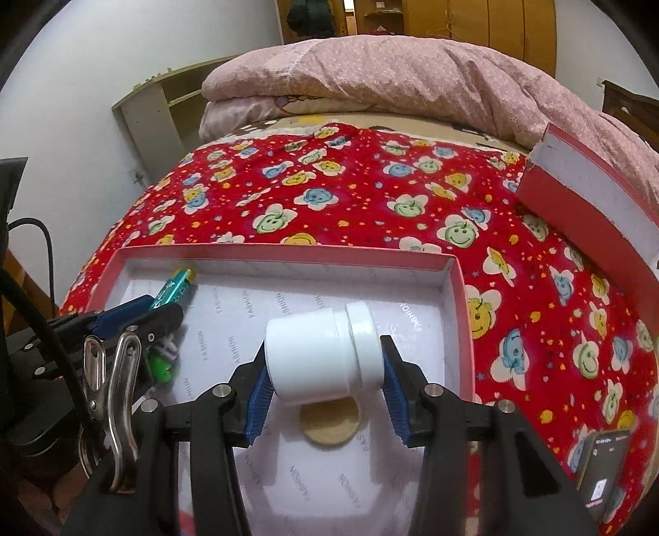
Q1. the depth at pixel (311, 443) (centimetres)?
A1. 11.5 cm

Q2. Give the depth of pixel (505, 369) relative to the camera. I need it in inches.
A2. 4.6 in

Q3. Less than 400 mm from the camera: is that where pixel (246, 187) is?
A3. yes

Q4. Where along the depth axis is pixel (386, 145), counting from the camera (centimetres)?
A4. 31.4 cm

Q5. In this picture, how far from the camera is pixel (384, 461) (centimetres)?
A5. 10.5 cm

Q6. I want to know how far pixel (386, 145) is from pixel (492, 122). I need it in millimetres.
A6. 321 mm

